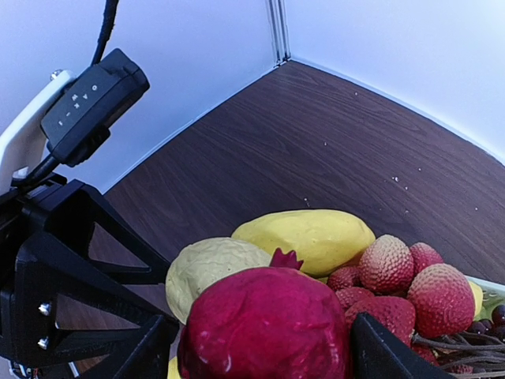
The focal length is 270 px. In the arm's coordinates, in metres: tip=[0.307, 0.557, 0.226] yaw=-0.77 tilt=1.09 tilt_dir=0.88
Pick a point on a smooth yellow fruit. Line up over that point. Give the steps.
Smooth yellow fruit: pixel (327, 237)
Going straight down, the gripper lands at: (260, 331)
Error right in the image ~ 0.039 m
Error up in the image ~ 0.072 m
Image right, in the arm's axes = (cos(yaw), sin(yaw)) = (cos(-0.77), sin(-0.77)) = (0.718, -0.696)
Image up, in the arm's axes = (-sin(yaw), cos(yaw)) = (0.696, 0.718)
Move = error right * image right + error up * image up = 0.039 * (0.718, -0.696) + 0.072 * (0.696, 0.718) = (0.078, 0.025) m
Target = tip + move = (0.307, 0.557) + (0.078, 0.025) = (0.385, 0.582) m
Distance to move = sqrt(0.078**2 + 0.025**2) = 0.082 m
Lined up before the move (within 0.02 m)? 0.082 >= 0.02, so no
